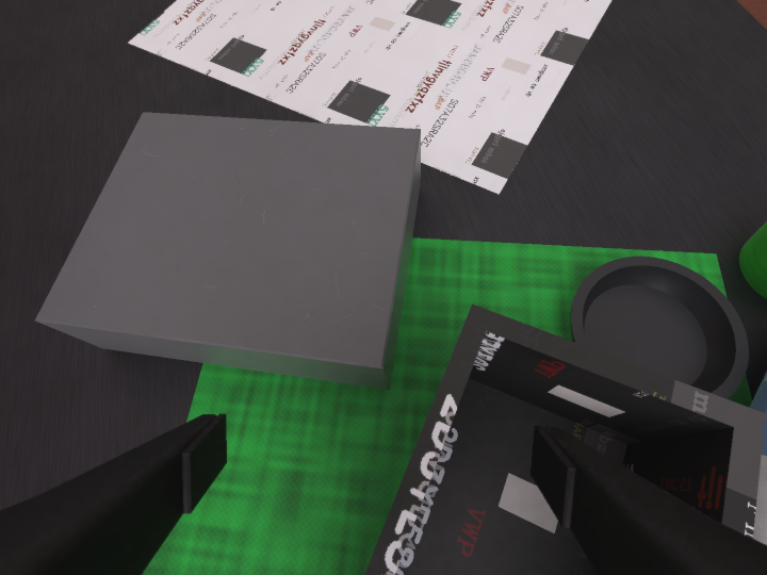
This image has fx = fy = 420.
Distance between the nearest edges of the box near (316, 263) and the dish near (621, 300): 7.5 centimeters
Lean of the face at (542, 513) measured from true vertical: 90 degrees
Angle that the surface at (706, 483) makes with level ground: 90 degrees
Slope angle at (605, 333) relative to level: 0 degrees
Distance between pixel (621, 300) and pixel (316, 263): 14.2 centimeters
